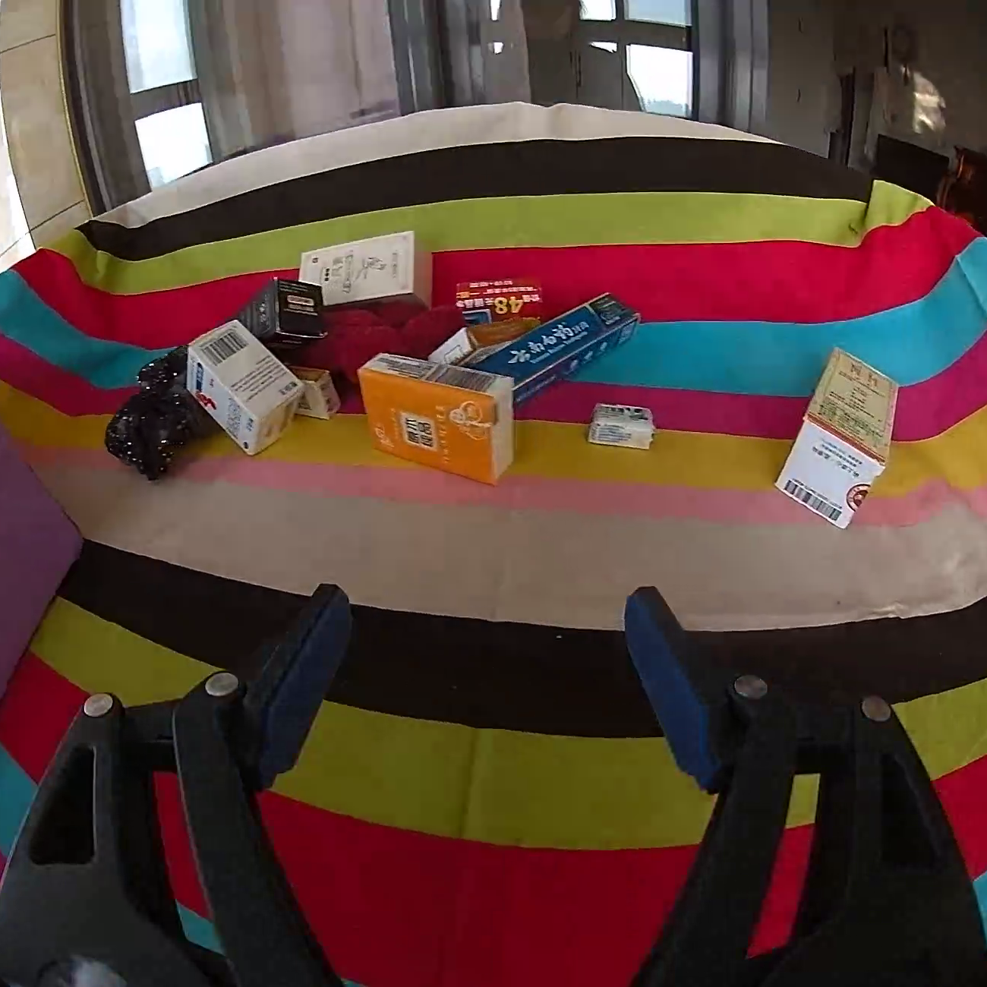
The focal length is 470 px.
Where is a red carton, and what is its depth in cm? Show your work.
Location: (499, 297)
Edges: (454, 301), (542, 298)
Size in pixels = √((542 − 454)² + (301 − 298)²) = 88 px
True size ≈ 5.7 cm
Depth = focal length × true size / size in pixels = 470 × 5.7 / 88 = 30.4 cm
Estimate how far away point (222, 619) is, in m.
0.178
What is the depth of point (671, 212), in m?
0.281
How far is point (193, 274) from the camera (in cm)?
37.2
